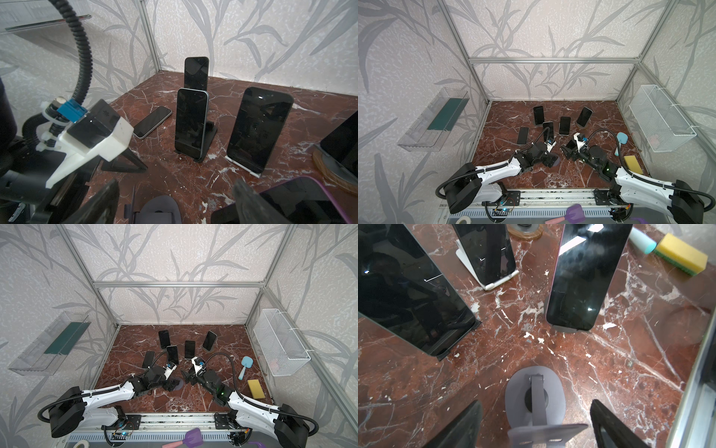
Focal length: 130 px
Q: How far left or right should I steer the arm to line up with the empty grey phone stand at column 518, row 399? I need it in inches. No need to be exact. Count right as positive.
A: -1
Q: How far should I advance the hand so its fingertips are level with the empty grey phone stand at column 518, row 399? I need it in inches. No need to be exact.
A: 2
